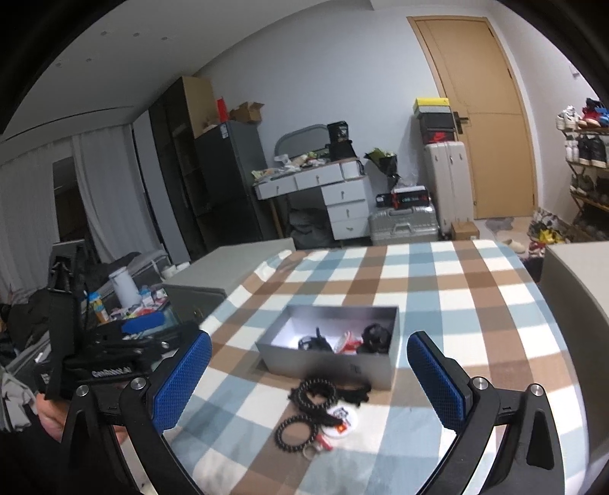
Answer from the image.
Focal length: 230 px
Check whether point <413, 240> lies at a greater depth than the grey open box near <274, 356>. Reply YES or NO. YES
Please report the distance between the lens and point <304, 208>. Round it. roughly 2.4 m
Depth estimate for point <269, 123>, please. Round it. roughly 2.1 m
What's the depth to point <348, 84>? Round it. roughly 1.7 m
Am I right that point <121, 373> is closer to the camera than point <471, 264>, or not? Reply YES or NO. YES
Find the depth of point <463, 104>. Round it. roughly 1.4 m
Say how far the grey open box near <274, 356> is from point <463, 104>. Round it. roughly 2.4 m
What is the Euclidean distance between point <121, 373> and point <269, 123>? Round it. roughly 2.6 m
